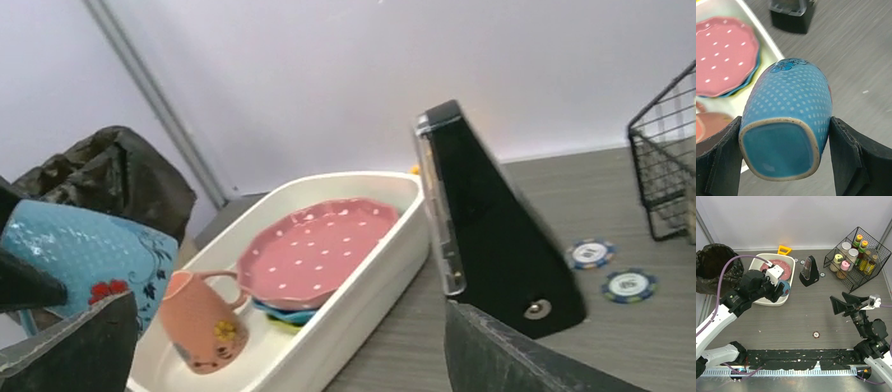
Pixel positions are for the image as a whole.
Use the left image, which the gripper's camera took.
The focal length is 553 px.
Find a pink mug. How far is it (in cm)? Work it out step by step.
Position in the image: (202, 320)
Endpoints: (161, 322), (242, 322)
Span in the image = 242 − 161 = 81 px
True span ≈ 9.2 cm
Distance = focal length × true span ÷ span in the image = 553 × 9.2 ÷ 81 = 62.8 cm
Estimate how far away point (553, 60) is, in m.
0.618
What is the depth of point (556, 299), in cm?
43.3
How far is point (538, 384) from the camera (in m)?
0.091
